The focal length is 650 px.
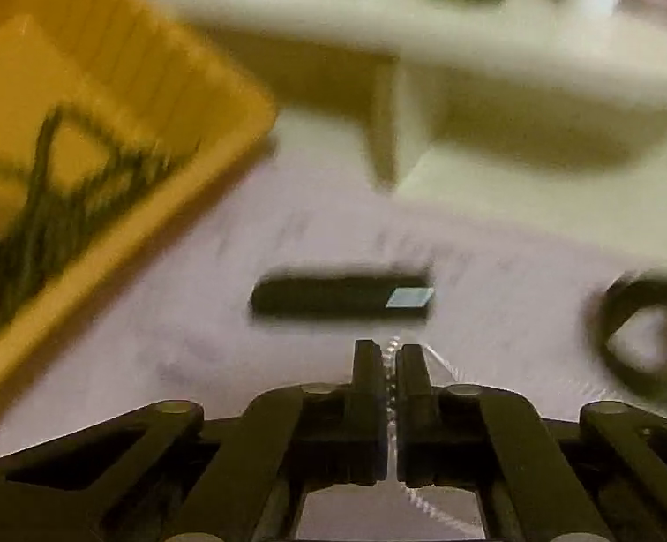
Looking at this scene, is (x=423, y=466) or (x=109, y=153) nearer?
(x=423, y=466)

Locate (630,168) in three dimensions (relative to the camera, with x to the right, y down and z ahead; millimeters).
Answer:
(178, -59, 366)

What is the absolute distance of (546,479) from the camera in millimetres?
70

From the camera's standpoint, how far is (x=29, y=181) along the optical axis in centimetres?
33.1

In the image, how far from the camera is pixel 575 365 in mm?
258

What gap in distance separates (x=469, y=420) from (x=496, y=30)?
0.235 meters

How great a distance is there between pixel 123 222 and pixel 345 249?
0.349 feet

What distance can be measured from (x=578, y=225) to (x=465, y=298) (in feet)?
0.284

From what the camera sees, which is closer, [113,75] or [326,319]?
[326,319]

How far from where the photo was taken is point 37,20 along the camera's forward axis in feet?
1.223

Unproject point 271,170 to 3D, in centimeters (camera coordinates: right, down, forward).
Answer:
(-3.5, -5.6, 37.1)

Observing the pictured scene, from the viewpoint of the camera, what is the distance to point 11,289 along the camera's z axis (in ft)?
0.910

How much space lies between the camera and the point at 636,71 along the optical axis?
0.250m

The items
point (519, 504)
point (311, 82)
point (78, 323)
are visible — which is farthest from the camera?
point (311, 82)

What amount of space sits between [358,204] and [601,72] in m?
0.143

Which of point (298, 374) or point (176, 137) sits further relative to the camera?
point (176, 137)

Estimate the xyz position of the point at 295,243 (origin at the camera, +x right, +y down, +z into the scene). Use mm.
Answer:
(-19, -13, 325)

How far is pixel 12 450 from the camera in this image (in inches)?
9.55

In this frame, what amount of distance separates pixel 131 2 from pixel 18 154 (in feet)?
0.351

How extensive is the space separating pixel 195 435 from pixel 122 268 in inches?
9.81

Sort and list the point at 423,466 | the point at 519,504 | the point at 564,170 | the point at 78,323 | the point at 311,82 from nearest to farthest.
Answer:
1. the point at 519,504
2. the point at 423,466
3. the point at 78,323
4. the point at 564,170
5. the point at 311,82

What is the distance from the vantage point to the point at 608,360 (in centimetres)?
25.2

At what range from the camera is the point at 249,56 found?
1.497ft
